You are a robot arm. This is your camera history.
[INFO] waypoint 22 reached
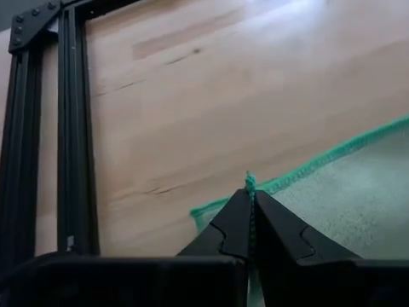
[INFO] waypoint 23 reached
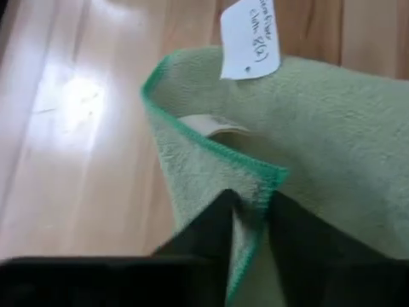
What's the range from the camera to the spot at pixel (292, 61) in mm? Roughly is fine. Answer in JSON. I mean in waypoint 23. {"estimate_mm": 148}
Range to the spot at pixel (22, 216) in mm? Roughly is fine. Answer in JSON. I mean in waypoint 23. {"estimate_mm": 246}
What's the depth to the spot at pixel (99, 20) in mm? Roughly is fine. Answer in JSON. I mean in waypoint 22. {"estimate_mm": 336}
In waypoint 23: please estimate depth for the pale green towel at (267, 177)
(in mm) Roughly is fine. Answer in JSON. {"estimate_mm": 108}
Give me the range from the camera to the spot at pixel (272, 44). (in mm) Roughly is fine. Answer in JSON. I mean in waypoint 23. {"estimate_mm": 152}
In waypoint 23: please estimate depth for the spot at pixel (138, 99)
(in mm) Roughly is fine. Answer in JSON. {"estimate_mm": 216}
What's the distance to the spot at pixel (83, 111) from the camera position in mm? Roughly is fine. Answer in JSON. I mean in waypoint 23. {"estimate_mm": 242}
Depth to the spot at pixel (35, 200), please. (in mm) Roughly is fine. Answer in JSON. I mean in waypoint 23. {"estimate_mm": 244}
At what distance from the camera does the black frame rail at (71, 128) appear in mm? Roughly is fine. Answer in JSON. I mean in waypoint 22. {"estimate_mm": 254}
